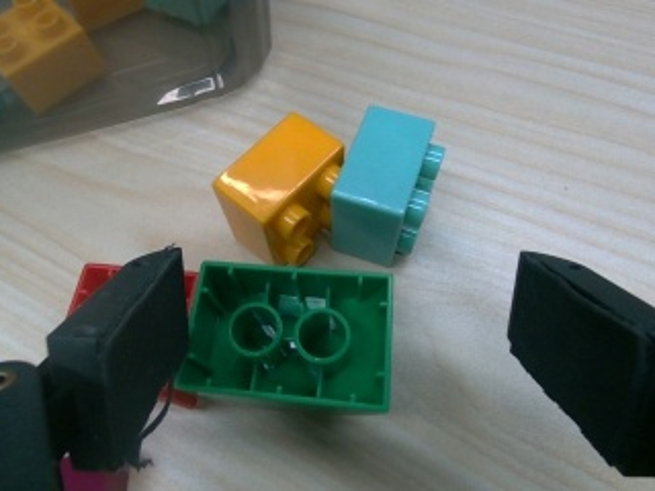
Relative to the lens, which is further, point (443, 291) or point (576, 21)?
point (576, 21)

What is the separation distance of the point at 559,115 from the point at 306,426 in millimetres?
137

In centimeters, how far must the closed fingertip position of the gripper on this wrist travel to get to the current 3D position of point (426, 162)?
3.8

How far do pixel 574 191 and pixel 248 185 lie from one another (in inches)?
4.16

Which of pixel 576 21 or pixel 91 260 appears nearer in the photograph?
pixel 91 260

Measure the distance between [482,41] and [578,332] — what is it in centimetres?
14.2

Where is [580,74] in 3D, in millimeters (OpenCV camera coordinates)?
(95, -64, 170)

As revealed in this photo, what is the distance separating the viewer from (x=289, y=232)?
0.11m

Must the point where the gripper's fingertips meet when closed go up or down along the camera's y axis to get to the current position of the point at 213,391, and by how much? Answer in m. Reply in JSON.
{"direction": "down", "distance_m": 0.022}

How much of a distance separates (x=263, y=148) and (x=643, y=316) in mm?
89

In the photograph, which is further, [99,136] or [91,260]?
[99,136]

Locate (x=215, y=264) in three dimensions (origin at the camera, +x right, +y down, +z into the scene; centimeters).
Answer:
(-2.4, 0.4, 9.3)

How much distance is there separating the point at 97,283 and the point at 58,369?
4.3 cm

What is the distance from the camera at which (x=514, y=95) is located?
0.545ft

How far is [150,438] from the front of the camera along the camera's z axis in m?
0.12

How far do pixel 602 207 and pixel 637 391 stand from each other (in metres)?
0.10

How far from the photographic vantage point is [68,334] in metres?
0.06

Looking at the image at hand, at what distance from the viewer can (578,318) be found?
75 mm

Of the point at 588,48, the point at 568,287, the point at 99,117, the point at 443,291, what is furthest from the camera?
the point at 588,48

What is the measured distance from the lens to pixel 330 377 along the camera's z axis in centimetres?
10.8

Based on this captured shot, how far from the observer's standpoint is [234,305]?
0.10 meters

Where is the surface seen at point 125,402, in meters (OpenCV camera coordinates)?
(-0.030, 0.023, 0.065)

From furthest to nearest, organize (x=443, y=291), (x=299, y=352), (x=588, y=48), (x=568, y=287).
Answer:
(x=588, y=48)
(x=443, y=291)
(x=299, y=352)
(x=568, y=287)

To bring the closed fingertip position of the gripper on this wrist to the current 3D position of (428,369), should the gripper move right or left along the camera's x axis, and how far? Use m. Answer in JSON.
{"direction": "right", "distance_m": 0.024}

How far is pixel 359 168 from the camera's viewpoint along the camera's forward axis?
0.11 m

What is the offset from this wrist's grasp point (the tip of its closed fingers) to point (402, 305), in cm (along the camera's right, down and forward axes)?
(1.8, 1.1, 1.9)

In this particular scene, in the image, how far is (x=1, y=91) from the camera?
13.4 centimetres
